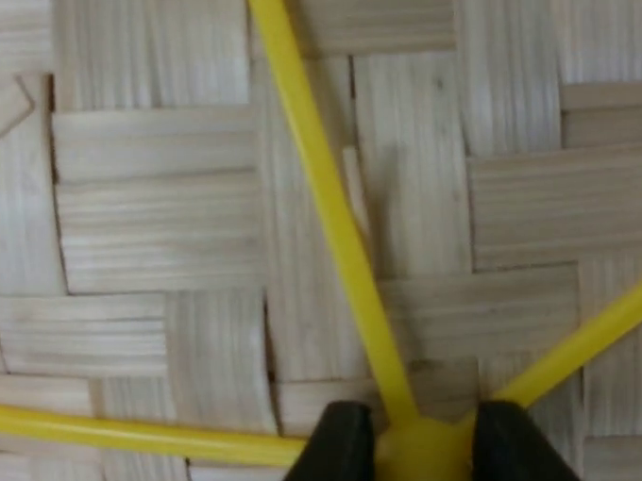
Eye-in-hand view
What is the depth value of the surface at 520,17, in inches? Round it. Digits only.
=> 5
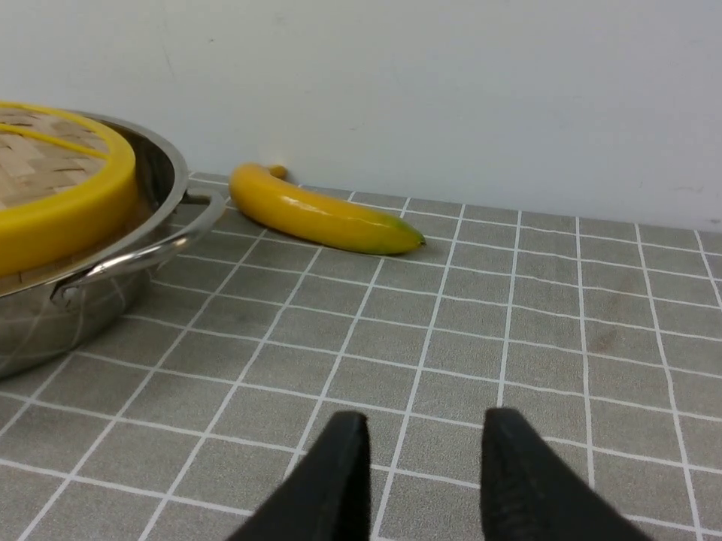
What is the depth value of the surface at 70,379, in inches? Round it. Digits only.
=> 14
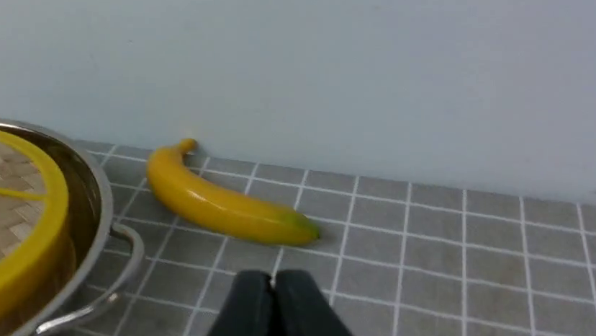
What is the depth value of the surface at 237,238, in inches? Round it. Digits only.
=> 20
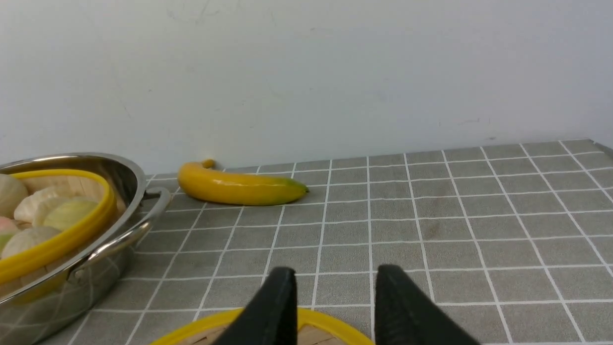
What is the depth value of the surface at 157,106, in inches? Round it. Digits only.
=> 21
